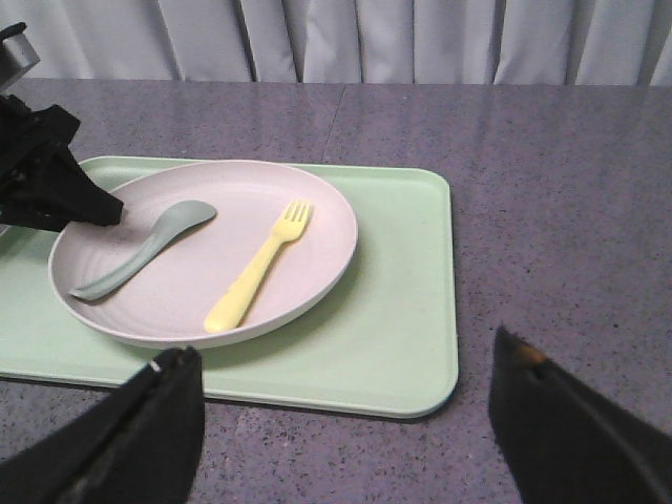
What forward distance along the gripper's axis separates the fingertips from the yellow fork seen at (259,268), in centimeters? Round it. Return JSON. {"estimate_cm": 26}
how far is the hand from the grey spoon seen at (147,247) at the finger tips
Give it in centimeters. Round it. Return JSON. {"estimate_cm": 35}
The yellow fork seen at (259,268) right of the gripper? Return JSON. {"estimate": false}
